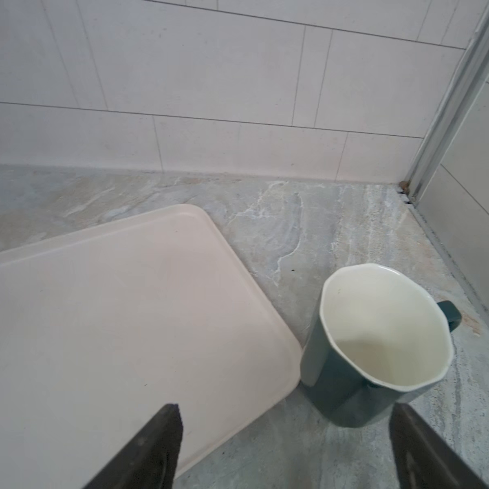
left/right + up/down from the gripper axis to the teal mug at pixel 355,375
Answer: Right: 40mm / down: 39mm.
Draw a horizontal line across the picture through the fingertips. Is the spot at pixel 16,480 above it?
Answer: No.
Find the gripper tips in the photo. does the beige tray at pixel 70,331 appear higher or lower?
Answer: Higher.
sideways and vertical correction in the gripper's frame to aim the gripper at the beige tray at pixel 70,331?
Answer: Left: 206mm / down: 86mm.
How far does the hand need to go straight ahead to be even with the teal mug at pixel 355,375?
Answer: 51mm.
